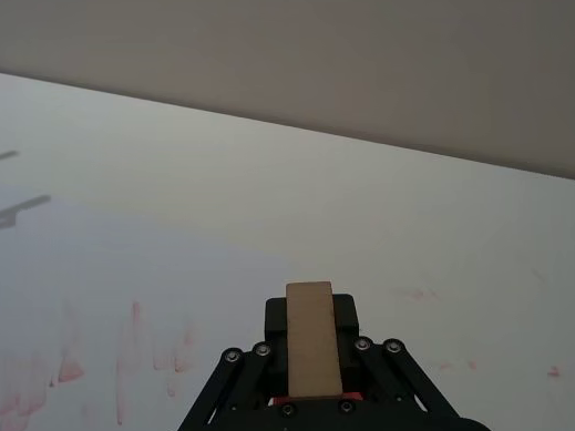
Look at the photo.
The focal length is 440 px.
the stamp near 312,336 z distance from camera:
14.6 centimeters.
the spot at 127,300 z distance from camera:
27.2 centimeters.
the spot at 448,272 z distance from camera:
29.8 centimeters.
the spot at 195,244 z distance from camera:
31.0 centimeters.
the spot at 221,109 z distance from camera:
47.6 centimeters.
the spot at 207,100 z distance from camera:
47.5 centimeters.
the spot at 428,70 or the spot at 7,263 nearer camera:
The spot at 7,263.
